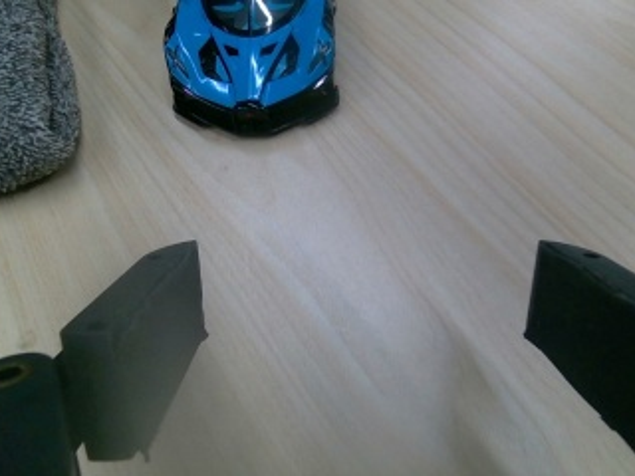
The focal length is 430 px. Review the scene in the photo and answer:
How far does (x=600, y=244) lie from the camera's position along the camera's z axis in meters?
0.143

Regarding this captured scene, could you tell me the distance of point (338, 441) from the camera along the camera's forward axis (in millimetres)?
119

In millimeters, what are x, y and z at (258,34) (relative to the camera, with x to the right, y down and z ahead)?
(-22, -78, 165)

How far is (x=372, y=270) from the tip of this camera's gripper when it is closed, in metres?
0.031

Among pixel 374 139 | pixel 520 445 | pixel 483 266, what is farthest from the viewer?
pixel 374 139

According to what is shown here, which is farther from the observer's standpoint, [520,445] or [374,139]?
[374,139]

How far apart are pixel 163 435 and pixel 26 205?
10.0cm

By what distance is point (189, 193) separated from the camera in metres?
0.159

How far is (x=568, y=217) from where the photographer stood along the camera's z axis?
0.149 m

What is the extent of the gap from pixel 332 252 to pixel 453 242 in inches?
1.62

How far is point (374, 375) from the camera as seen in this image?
126mm

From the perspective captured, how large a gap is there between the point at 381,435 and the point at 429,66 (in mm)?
149

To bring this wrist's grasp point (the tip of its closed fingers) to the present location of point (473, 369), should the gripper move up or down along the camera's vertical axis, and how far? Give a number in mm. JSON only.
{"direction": "down", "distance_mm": 32}

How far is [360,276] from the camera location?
141mm

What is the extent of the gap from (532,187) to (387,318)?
7.4 centimetres

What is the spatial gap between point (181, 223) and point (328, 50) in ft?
0.287

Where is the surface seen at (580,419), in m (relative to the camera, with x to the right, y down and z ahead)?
(0.074, 0.051, 0.119)

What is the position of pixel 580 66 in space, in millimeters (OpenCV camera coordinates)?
(114, -75, 183)

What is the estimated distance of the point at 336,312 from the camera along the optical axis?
13.6 cm

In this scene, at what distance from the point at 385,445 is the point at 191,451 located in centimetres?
5.3

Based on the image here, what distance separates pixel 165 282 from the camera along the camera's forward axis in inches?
2.70

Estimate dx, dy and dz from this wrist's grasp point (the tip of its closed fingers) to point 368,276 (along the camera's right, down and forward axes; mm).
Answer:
(5, 6, 29)

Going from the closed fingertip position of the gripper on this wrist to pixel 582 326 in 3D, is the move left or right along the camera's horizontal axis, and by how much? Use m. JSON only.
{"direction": "right", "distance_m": 0.038}

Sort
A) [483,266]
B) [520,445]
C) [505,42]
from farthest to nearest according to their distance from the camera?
1. [505,42]
2. [483,266]
3. [520,445]

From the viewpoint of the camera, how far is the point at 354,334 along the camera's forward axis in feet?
0.434

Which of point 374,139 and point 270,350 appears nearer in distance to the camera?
point 270,350
